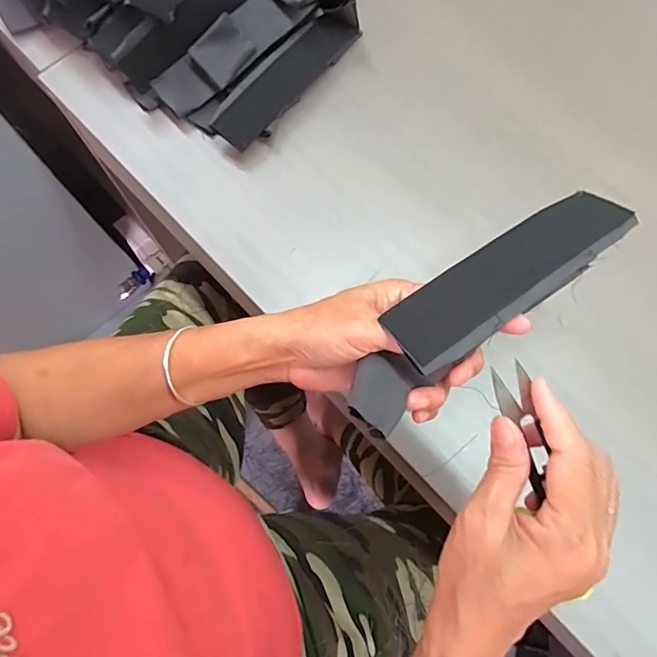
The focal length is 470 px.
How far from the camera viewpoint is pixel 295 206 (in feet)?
1.517

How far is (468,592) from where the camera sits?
0.761ft

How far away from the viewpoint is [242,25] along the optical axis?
452mm

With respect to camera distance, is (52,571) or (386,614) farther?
(386,614)

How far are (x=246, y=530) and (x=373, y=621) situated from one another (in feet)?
0.547

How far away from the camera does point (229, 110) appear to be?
446mm

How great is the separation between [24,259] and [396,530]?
2.488 ft

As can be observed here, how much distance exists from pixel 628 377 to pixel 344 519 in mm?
312

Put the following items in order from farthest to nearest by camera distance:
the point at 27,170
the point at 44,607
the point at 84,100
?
1. the point at 27,170
2. the point at 84,100
3. the point at 44,607

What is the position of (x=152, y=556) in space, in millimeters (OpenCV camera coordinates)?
(-102, 132, 266)

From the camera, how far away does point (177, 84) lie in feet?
1.506

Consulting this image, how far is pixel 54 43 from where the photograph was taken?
0.492 m

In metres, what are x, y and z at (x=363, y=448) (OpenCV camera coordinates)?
(0.053, 0.187, 0.730)

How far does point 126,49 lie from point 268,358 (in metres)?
0.343

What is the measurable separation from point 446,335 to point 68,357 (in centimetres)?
25.3

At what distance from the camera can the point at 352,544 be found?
48.2 centimetres

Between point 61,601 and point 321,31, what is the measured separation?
0.524 metres

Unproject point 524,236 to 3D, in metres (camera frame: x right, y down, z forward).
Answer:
(0.123, -0.058, 0.300)

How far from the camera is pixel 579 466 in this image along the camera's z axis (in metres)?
0.224

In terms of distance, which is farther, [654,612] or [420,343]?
[654,612]

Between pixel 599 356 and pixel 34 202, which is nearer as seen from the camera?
pixel 599 356

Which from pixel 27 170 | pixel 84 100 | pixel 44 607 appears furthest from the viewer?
pixel 27 170

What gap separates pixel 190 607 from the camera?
0.898ft
